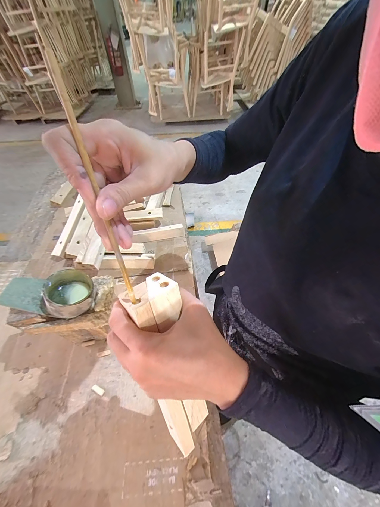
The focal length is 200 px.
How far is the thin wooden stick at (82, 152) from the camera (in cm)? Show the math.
Edge pixels: (42, 33), (133, 303)
True span ≈ 22.6 cm
Apparent span = √((133 − 42)² + (303 − 33)²) = 285 px
Depth = focal length × true span / apparent span = 200 × 22.6 / 285 = 15.9 cm
